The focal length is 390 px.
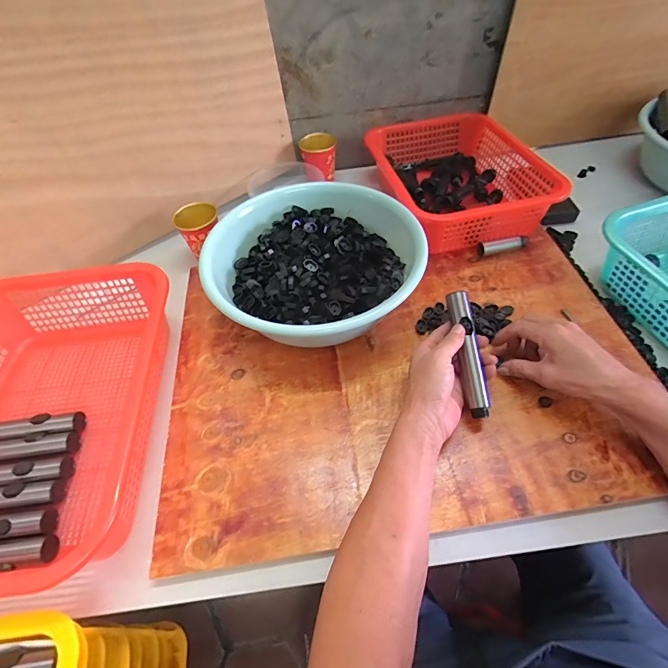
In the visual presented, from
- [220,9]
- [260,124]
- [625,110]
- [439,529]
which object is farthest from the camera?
[625,110]

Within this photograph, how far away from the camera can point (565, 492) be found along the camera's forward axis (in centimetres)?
40.9

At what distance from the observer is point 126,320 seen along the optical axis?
0.594 metres

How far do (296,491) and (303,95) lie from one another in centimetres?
67.8

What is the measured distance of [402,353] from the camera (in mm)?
525

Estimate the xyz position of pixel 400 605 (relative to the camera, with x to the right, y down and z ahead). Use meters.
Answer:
(0.056, 0.226, 0.322)

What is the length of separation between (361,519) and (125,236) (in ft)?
2.034

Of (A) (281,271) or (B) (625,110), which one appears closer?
(A) (281,271)

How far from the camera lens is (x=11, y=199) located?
0.546m

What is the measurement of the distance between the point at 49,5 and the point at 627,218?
79.9cm

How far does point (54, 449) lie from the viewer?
0.457 m

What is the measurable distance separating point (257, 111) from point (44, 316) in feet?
1.610

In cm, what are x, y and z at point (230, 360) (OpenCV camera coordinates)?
(-14.4, 3.7, 53.5)

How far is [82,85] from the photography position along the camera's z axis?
20.77 inches

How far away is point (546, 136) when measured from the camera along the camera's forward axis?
864 mm

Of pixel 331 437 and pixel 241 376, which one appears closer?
pixel 331 437

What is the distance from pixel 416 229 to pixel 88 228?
1.744ft

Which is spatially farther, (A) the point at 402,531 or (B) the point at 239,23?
(B) the point at 239,23

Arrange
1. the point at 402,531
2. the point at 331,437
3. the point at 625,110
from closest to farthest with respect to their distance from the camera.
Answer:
the point at 402,531 → the point at 331,437 → the point at 625,110

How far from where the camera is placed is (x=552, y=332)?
44.0 cm

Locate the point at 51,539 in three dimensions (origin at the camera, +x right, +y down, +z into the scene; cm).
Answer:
(-29.8, 21.6, 40.6)

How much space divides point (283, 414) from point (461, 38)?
27.39 inches

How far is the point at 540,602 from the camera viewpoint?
20.35 inches
